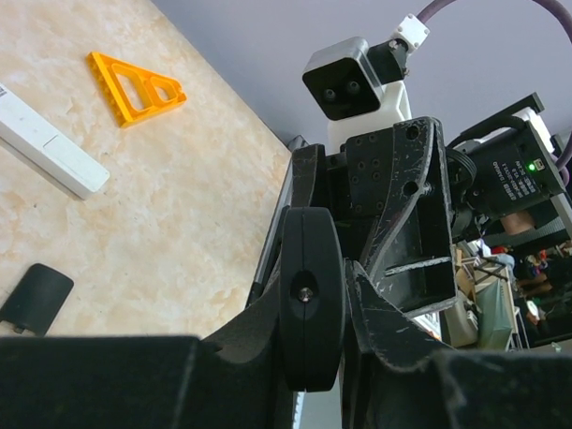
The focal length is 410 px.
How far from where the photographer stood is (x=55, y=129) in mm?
423

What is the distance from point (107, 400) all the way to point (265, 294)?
0.079 m

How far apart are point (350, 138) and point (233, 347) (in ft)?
0.639

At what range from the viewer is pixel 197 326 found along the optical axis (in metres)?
0.478

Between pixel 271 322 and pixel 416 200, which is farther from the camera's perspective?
pixel 416 200

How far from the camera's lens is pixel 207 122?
65.0 cm

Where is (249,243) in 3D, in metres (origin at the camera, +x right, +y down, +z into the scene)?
(-0.052, 0.042, 0.606)

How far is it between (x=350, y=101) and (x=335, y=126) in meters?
0.022

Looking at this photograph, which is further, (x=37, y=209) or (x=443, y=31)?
(x=443, y=31)

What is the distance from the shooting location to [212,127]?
65.5 centimetres

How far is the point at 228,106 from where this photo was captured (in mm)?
715

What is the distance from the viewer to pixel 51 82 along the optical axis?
0.468 m

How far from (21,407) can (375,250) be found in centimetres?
16.4

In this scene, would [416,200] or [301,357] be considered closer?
[301,357]

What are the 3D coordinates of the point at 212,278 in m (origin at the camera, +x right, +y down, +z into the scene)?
(-0.092, 0.081, 0.523)

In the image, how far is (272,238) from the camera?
2.116ft

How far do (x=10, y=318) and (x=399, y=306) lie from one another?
31.3cm

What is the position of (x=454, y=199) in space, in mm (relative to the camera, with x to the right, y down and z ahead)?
(121, -11, 281)

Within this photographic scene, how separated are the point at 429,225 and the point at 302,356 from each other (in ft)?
0.510

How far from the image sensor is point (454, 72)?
0.707m

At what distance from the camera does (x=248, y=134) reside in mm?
722

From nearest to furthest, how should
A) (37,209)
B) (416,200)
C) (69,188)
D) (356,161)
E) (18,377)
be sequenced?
(18,377), (416,200), (356,161), (37,209), (69,188)

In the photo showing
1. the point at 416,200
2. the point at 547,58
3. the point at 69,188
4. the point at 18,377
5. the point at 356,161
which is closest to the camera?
the point at 18,377
